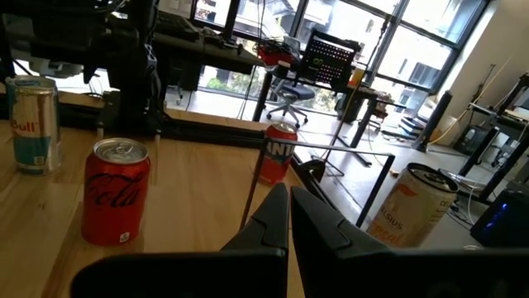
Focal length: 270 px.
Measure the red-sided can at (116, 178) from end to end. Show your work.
Real size ≈ 12.7 cm
Edges: (112, 244), (119, 138)
Size in the image = √((119 - 112)² + (244 - 138)²) = 106 px
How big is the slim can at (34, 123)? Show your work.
Real size ≈ 14.0 cm
Edges: (31, 76), (39, 174)
Size in the image = √((39 - 31)² + (174 - 76)²) = 98 px
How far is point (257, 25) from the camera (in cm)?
331.3
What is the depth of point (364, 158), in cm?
337.5
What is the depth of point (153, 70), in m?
0.526
